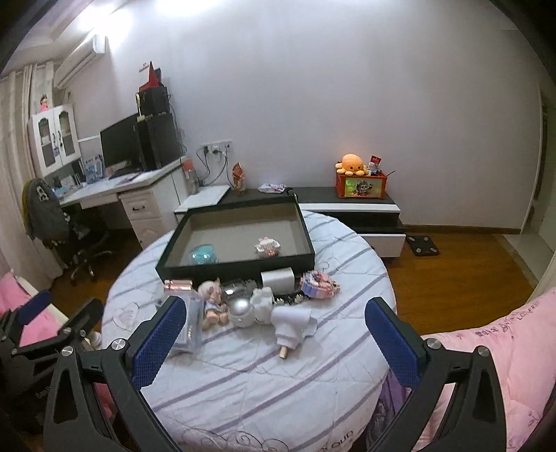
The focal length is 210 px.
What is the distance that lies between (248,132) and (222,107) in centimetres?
26.7

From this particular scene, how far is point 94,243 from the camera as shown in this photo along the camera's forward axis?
4.873 feet

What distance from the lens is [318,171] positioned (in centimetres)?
146.8

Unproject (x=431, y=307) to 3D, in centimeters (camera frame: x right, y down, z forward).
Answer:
(92.5, 40.8, 96.7)

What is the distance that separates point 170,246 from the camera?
404mm

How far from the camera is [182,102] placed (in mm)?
1240

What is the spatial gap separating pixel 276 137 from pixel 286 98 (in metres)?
0.286

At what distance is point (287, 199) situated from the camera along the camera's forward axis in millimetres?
524

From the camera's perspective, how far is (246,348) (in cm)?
25.9

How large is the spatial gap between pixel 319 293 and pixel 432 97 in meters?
1.701

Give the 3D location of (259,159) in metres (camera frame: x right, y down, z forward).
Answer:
(-0.108, -0.563, 1.465)

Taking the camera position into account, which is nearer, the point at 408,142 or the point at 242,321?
the point at 242,321

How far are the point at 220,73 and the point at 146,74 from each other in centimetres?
51.9

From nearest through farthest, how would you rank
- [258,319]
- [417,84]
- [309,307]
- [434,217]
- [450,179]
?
[258,319] → [309,307] → [417,84] → [450,179] → [434,217]

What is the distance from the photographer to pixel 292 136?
4.422 feet

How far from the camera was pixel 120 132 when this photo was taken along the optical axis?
122.6 centimetres

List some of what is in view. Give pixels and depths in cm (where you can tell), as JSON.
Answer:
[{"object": "white charger", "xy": [278, 280], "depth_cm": 32.4}, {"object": "pink quilt", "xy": [521, 359]}, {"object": "pink block model", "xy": [318, 285], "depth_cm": 30.7}, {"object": "silver ball", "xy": [242, 310], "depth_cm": 28.0}, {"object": "doll", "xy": [214, 303], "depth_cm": 30.1}, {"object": "orange plush", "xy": [351, 164], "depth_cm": 120.9}]

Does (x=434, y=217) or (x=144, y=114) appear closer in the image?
(x=144, y=114)
